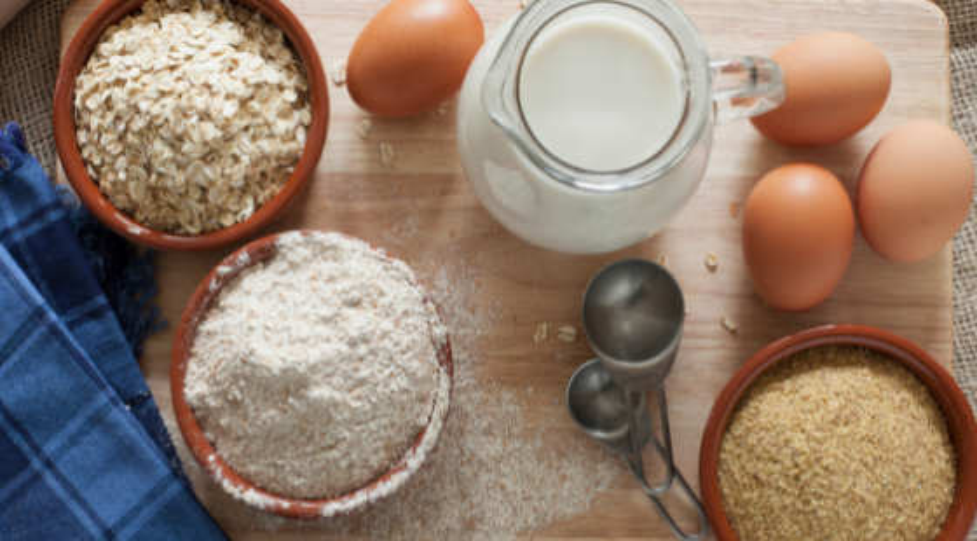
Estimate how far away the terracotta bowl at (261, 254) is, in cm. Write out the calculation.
Edges: (311, 230), (311, 519)
Actual size parallel to the image plane ≈ 11.5 cm
Size in pixels = 519 − 230 = 289 px
Focal length ≈ 1680 px
Distance = focal length × actual size ÷ size in pixels = 1680 × 11.5 ÷ 289 = 66.9 cm
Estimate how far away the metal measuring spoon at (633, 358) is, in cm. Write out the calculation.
Edges: (663, 266), (646, 492)
Actual size parallel to the image plane ≈ 9.2 cm
Size in pixels = √((663 − 646)² + (492 − 266)²) = 227 px
Distance = focal length × actual size ÷ size in pixels = 1680 × 9.2 ÷ 227 = 68.1 cm
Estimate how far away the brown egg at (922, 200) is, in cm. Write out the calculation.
Edges: (914, 121), (914, 262)
Actual size parallel to the image plane ≈ 5.6 cm
Size in pixels = 262 − 121 = 141 px
Distance = focal length × actual size ÷ size in pixels = 1680 × 5.6 ÷ 141 = 66.7 cm
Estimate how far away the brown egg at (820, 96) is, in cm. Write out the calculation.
Edges: (750, 118), (874, 118)
Actual size parallel to the image plane ≈ 4.9 cm
Size in pixels = 874 − 750 = 124 px
Distance = focal length × actual size ÷ size in pixels = 1680 × 4.9 ÷ 124 = 66.4 cm
